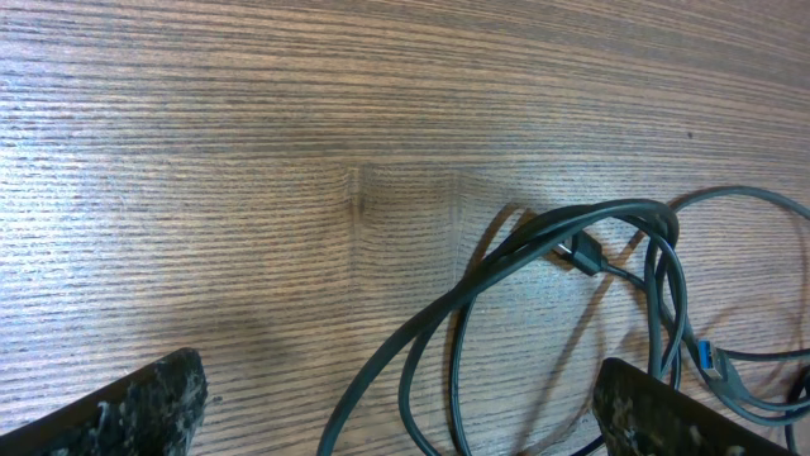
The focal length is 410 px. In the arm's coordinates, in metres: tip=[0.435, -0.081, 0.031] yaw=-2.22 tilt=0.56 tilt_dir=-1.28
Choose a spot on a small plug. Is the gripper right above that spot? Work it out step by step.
Small plug: at (580, 248)
Spot straight below the gripper: (357, 329)
Error right in the picture: about 0.088 m
Error up in the picture: about 0.026 m
Picture right, in the arm's axes = (cos(yaw), sin(yaw)) = (cos(-2.22), sin(-2.22)) = (-0.605, -0.797)
Picture up, in the arm's axes = (-sin(yaw), cos(yaw)) = (0.797, -0.605)
Move = error right * picture right + error up * picture up = 0.088 * (-0.605, -0.797) + 0.026 * (0.797, -0.605) = (-0.033, -0.086) m
Goal = tip + move = (0.435, -0.081) + (-0.033, -0.086) = (0.402, -0.167) m
Distance to move = sqrt((-0.033)^2 + (-0.086)^2) = 0.092 m
Lined up (within 0.02 m)? 0.092 >= 0.02, so no
